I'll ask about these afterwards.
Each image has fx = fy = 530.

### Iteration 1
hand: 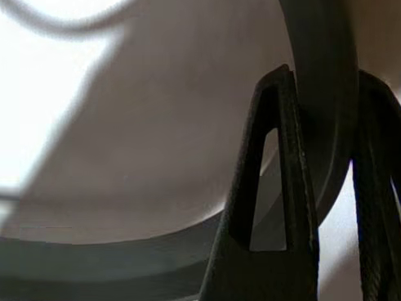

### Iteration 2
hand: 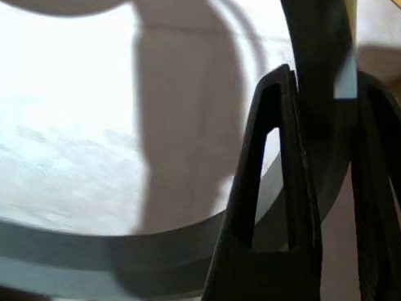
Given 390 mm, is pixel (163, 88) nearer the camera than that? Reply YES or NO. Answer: NO
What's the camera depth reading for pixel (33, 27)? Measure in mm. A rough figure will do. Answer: 574 mm
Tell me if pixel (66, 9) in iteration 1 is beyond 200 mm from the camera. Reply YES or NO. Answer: NO
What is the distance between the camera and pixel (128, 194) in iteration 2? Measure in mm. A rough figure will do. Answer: 707 mm
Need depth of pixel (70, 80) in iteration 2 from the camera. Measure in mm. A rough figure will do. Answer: 611 mm
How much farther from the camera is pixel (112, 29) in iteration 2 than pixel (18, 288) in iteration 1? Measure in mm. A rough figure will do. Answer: 358 mm
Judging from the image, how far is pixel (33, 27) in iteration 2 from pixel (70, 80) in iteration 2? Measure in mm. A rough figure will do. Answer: 69 mm
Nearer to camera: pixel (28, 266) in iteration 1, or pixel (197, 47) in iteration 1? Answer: pixel (197, 47) in iteration 1
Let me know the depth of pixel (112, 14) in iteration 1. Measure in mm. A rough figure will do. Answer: 166 mm
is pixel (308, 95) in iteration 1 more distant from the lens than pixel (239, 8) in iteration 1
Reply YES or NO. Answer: NO
